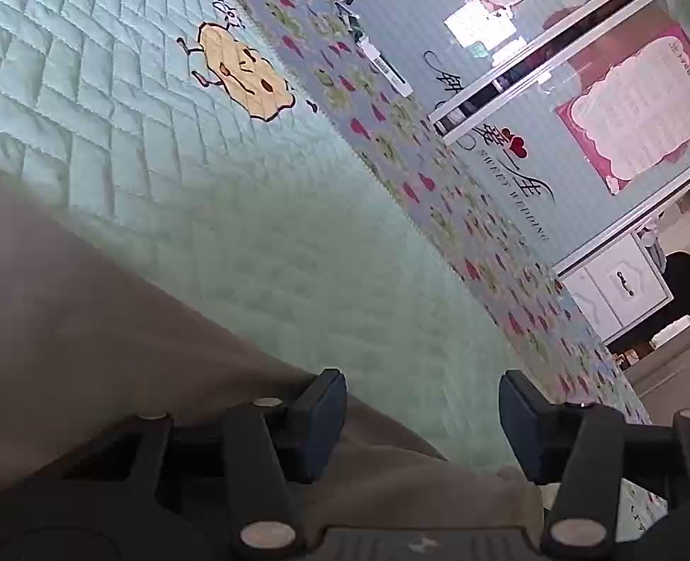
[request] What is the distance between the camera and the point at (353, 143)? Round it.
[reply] Maybe 0.44 metres.
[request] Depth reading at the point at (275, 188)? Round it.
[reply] Roughly 0.24 metres from the viewpoint.
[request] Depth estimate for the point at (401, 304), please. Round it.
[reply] 0.28 metres.
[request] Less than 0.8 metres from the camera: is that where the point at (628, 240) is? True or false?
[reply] false
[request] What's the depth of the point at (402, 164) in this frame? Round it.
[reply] It's about 0.54 metres away.
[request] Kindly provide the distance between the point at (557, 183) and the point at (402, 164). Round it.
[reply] Estimated: 1.55 metres.
